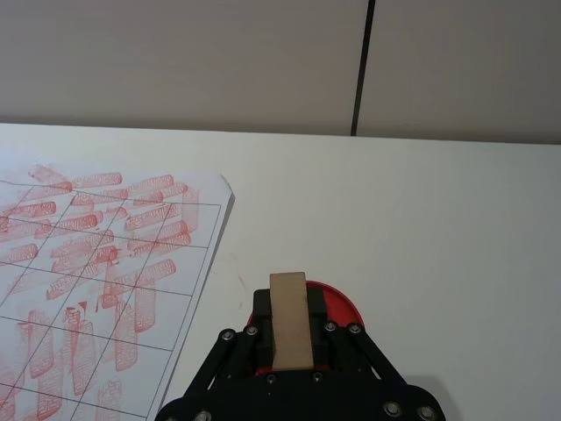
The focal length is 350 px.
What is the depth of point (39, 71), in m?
0.280
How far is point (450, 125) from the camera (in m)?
0.272
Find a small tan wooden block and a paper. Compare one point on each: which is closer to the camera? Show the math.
Small tan wooden block: at (289, 293), depth: about 16.4 cm
Paper: at (108, 250), depth: about 23.4 cm
Comparison: 16.4 < 23.4
Closer: small tan wooden block
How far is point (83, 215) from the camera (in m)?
0.251
